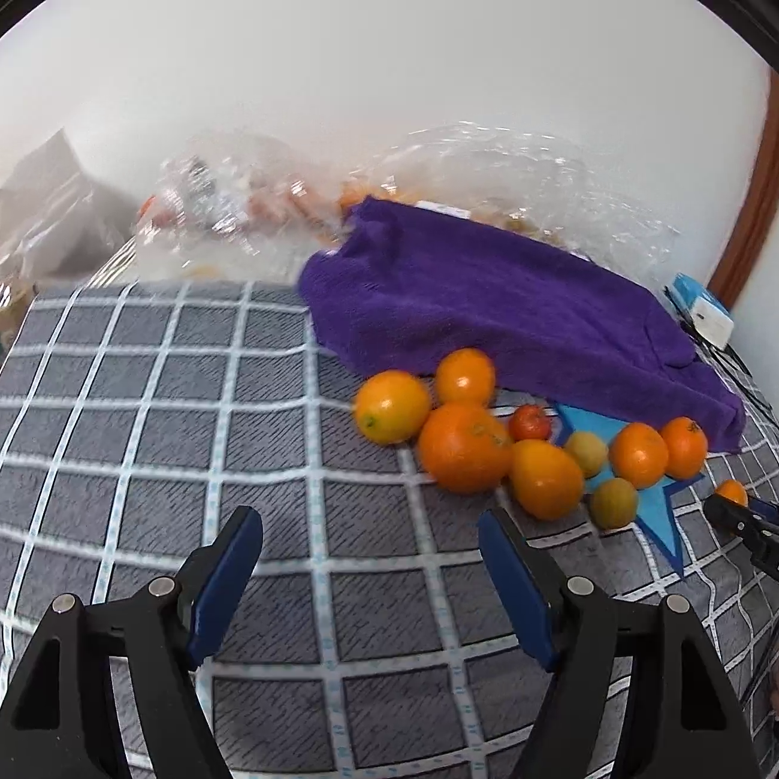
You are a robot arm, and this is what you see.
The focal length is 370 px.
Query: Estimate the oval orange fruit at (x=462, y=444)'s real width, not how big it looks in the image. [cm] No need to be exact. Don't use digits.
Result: four centimetres
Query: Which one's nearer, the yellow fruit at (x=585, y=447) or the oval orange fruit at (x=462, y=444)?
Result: the oval orange fruit
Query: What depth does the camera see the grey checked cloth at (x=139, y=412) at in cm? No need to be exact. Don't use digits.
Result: fifteen centimetres
